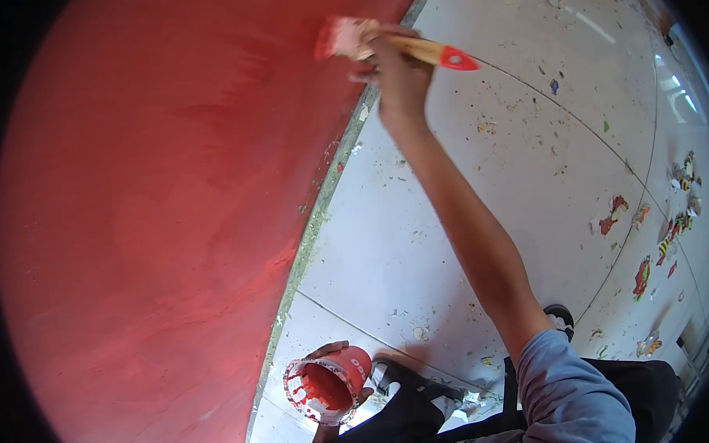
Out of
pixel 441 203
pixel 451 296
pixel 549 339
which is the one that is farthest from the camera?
pixel 451 296

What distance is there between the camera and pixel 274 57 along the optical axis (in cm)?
19.7

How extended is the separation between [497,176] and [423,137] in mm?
221

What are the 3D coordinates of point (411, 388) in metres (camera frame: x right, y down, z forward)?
(0.118, 0.357, 0.418)

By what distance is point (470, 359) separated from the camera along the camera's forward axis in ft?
1.381

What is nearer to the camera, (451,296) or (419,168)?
(419,168)

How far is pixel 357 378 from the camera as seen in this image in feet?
0.783

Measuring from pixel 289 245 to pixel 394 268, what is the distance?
0.682 ft

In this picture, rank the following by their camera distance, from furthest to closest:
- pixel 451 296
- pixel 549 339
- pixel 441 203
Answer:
pixel 451 296
pixel 441 203
pixel 549 339

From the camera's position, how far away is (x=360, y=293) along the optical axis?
48.7 cm

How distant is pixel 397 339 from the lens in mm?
476

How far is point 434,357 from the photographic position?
453 mm

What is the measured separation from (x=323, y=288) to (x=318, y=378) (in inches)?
9.81

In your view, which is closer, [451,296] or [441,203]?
[441,203]

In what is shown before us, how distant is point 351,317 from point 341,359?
0.853 ft

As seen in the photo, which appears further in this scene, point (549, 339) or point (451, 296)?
point (451, 296)

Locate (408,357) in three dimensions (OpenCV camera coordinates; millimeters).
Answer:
(121, 309, 479)

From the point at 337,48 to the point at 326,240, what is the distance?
360 millimetres

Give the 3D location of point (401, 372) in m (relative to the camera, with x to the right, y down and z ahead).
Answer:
(0.101, 0.334, 0.456)

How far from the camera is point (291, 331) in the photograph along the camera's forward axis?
0.578 m

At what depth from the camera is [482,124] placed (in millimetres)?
349

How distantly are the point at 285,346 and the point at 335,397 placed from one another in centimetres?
39.3

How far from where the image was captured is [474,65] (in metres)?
0.175
